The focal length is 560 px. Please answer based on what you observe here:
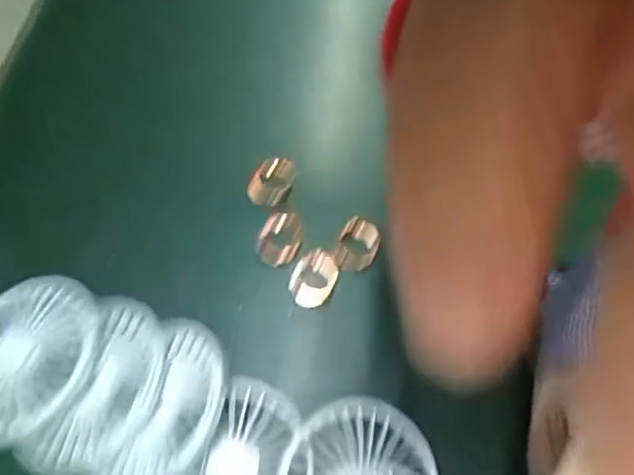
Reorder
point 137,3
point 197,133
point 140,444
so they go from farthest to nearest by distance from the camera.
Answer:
point 197,133, point 137,3, point 140,444

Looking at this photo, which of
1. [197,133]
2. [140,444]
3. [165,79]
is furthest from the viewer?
[197,133]

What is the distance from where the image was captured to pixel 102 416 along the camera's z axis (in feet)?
0.96

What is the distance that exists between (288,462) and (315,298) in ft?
0.32

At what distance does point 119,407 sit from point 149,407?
1.6 centimetres

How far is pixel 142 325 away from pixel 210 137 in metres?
0.71

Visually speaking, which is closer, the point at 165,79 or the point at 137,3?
the point at 137,3

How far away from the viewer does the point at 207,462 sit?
0.957 ft

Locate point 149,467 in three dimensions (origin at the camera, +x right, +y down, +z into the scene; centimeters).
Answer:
(-8.4, 11.5, 28.1)

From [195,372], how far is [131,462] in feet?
0.17

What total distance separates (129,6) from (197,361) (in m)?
0.62

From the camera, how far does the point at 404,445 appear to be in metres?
0.30

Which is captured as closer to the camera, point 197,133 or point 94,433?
point 94,433

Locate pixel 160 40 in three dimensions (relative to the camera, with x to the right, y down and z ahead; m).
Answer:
(-0.225, -0.283, 0.805)

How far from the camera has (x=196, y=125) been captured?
37.79 inches

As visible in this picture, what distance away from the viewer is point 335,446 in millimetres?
295

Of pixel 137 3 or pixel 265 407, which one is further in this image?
pixel 137 3

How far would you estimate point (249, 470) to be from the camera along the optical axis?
0.29 m

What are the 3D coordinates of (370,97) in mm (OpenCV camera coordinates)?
(84, -221, 886)

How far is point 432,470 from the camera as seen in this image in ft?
1.00

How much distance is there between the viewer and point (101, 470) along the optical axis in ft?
0.92

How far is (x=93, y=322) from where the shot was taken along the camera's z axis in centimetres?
31.4

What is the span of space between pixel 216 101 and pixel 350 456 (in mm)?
739
